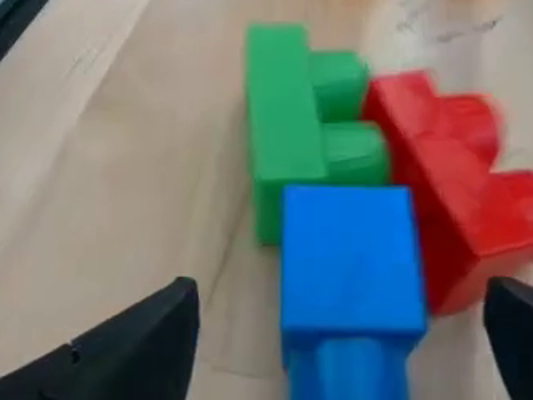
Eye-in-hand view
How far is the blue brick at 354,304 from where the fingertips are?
0.004 metres.
